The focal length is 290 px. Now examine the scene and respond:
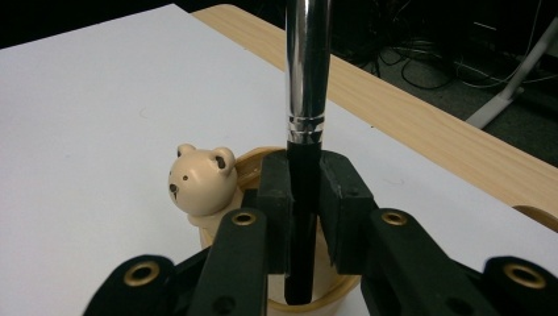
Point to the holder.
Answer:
(254,163)

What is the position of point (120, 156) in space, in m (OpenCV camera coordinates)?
(-0.136, -0.002, 0.246)

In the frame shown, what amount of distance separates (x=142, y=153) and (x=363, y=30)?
1526 mm

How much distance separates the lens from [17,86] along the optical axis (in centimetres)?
31.4

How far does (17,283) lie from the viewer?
0.575ft

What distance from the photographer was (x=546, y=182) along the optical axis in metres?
0.247

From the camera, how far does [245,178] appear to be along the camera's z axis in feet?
0.454

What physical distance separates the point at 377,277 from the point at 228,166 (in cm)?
5.9

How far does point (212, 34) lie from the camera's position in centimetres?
39.5

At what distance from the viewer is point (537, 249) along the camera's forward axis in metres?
0.183

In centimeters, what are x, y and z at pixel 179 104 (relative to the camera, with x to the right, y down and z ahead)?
(-10.1, -5.5, 29.2)

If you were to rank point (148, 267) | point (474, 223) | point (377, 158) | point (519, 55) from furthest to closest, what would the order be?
point (519, 55)
point (377, 158)
point (474, 223)
point (148, 267)

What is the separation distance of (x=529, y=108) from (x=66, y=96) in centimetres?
167.9

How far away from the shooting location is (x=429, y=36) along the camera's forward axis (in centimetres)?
167.8

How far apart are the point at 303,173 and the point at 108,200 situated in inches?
7.47

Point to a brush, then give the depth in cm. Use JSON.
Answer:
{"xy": [305, 67], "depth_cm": 7.3}

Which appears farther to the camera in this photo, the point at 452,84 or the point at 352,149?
the point at 452,84

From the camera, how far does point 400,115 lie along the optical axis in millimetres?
309

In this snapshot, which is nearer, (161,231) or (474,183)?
(161,231)
